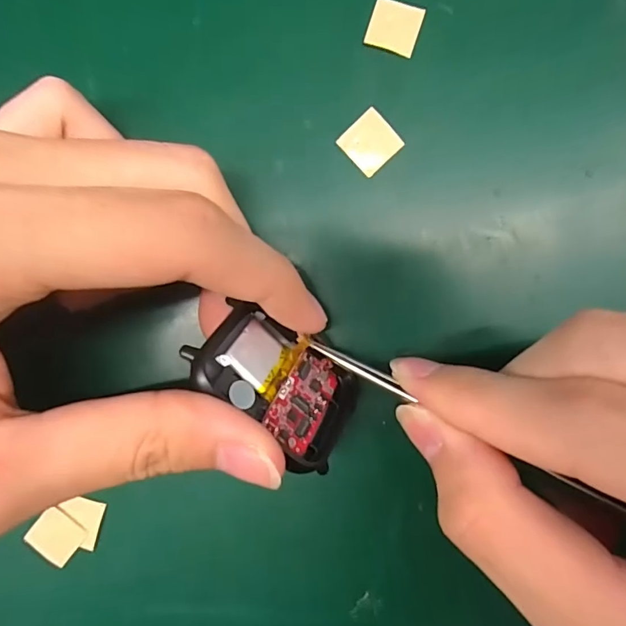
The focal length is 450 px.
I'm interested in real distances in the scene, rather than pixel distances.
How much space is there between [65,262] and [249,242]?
3.7 centimetres

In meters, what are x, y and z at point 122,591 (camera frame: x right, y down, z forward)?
(-0.060, 0.087, 0.143)

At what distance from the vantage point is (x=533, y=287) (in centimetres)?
21.4

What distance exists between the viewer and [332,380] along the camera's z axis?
13.5cm

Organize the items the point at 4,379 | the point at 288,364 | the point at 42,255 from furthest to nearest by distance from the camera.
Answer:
the point at 288,364, the point at 4,379, the point at 42,255

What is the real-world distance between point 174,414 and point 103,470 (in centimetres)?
1.9

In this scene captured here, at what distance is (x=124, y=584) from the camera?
143 mm

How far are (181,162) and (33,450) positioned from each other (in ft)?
0.231

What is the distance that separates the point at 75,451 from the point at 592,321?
11.4cm

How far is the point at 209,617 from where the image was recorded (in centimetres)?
14.2

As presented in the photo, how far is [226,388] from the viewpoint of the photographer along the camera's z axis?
0.110 m

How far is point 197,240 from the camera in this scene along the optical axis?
9.3cm

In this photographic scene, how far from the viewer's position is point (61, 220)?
80mm

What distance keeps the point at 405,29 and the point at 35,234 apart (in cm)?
12.1

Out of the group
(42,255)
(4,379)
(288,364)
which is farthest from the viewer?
(288,364)

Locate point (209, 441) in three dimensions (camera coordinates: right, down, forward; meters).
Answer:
(-0.023, 0.029, 0.101)

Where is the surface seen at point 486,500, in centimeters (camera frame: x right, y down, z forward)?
(3.8, 4.1, 9.9)

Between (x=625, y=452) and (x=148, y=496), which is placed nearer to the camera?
(x=625, y=452)

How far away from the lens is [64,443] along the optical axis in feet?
0.315

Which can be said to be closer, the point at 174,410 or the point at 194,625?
the point at 174,410

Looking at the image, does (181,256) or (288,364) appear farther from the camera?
(288,364)

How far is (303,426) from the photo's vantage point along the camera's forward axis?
12.1cm

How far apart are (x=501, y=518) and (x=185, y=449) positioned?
7.0 cm
